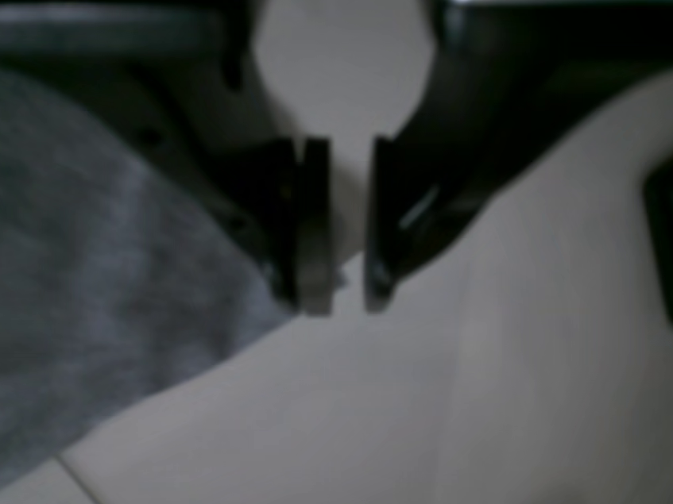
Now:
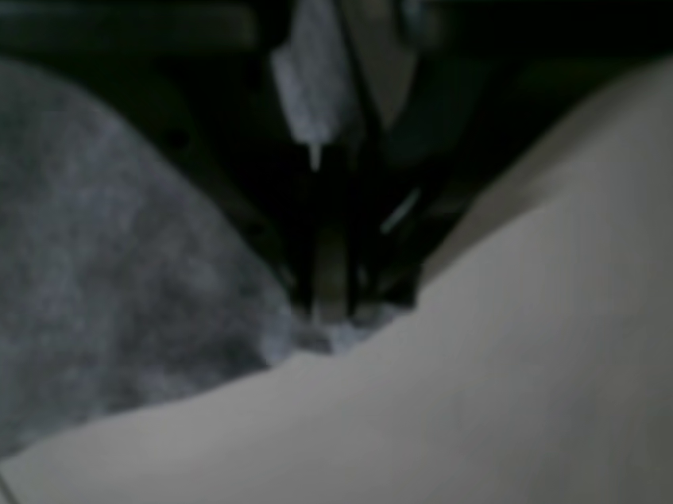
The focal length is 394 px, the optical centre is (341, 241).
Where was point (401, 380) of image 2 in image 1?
[337, 339]
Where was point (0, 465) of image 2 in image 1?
[64, 453]
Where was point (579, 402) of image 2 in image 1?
[446, 329]
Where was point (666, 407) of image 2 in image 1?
[499, 322]
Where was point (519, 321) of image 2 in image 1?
[402, 286]
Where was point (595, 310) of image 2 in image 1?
[444, 271]
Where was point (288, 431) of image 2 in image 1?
[267, 388]
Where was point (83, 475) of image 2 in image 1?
[127, 449]
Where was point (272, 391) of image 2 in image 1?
[252, 364]
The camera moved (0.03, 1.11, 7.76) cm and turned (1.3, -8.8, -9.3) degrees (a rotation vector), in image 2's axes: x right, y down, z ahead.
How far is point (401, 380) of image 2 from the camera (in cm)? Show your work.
Same point in image 1: (337, 339)
Lens distortion: small
Corrected for the turn = (337, 339) rotated by (-1.3, 8.8, 9.3) degrees = (381, 352)
Disparity in y = 352 - 380 = -28 px
Pixels from centre = 352 - 241 = 111 px
Depth = (focal length * move down - pixels from centre * move ahead) / disparity = (394 * 1.11 - 111 * 7.76) / (-28) = (437.34 - 861.36) / (-28) = -424.02 / (-28) = 15.1 cm
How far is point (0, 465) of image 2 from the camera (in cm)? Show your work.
Same point in image 1: (64, 453)
Lens distortion: too large to triangulate
Depth ≈ 14.6 cm
